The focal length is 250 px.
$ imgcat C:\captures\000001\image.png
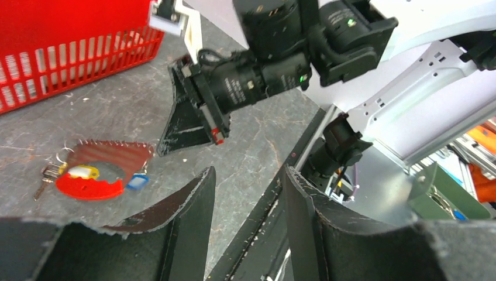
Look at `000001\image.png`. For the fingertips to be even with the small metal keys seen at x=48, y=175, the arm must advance 4.0 inches.
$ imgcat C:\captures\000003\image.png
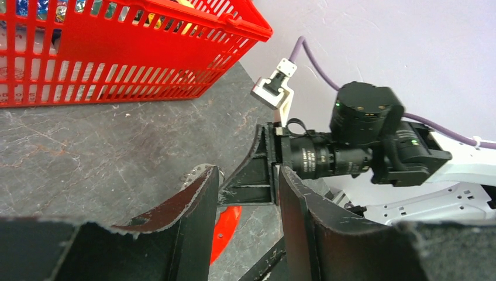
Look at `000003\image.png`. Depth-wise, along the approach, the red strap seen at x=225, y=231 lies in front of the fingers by 1.4 inches.
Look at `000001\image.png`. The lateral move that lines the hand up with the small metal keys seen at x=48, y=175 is 11.0 inches left.
